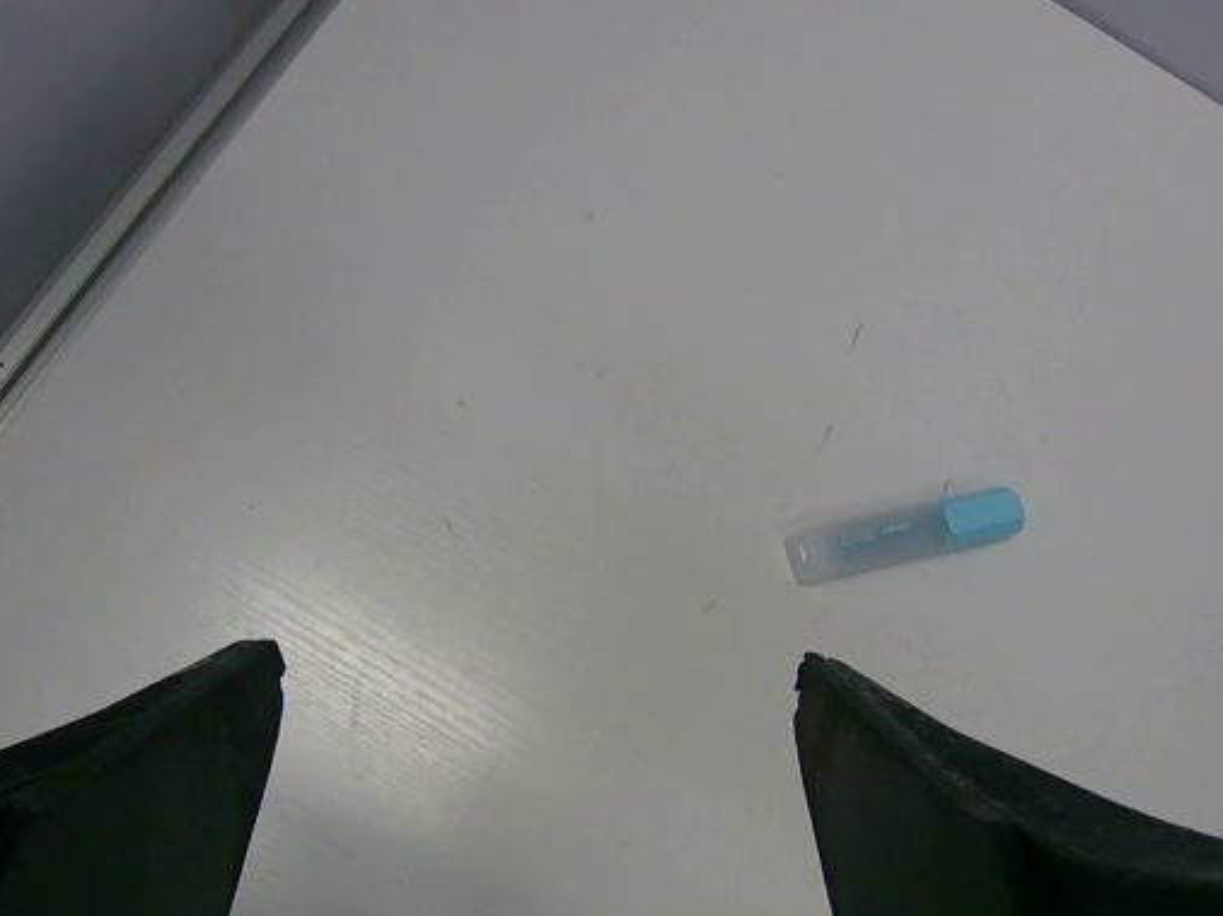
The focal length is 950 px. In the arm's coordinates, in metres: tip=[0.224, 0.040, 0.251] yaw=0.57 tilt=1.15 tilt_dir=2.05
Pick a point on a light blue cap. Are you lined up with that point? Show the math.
Light blue cap: at (984, 516)
Spot straight below the gripper: (431, 758)
Gap right in the picture ≈ 0.245 m
Gap up in the picture ≈ 0.112 m
Picture right, in the arm's axes = (cos(yaw), sin(yaw)) = (cos(0.57), sin(0.57)) = (0.842, 0.540)
Picture up, in the arm's axes = (-sin(yaw), cos(yaw)) = (-0.540, 0.842)
Move = gap right × picture right + gap up × picture up = 0.245 × (0.842, 0.540) + 0.112 × (-0.540, 0.842) = (0.146, 0.227) m
New position = tip + move = (0.224, 0.040) + (0.146, 0.227) = (0.370, 0.267) m
Length of the move = √(0.146² + 0.227²) = 0.270 m
Lined up (within 0.02 m)? 0.270 ≥ 0.02, so no
